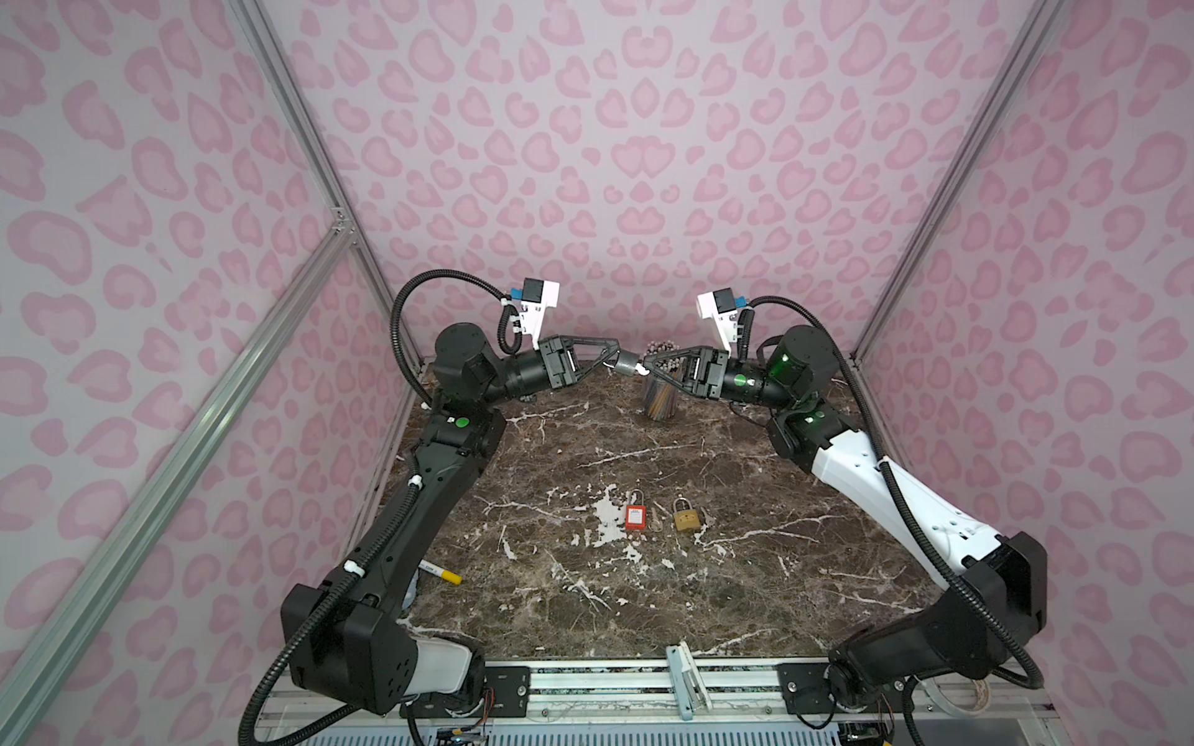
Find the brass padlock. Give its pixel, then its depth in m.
(686, 518), 0.929 m
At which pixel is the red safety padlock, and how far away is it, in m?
(637, 517), 0.926 m
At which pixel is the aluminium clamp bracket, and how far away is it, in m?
(689, 692), 0.727 m
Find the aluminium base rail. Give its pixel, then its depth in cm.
(622, 702), 74.4 cm
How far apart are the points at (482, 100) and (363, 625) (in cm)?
83.2
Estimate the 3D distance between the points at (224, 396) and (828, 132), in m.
1.073
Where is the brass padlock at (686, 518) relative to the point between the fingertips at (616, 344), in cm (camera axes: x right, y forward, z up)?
14.2, 30.4, -31.3
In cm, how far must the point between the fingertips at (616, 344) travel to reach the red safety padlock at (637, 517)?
43.4
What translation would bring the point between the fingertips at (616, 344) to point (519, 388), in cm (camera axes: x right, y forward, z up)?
-12.3, -3.4, -6.0
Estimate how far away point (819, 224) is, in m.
0.984
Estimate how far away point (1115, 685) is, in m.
0.649
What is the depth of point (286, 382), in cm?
80.9
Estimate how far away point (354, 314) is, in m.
1.007
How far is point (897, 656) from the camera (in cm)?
56.2
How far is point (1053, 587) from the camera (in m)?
0.734
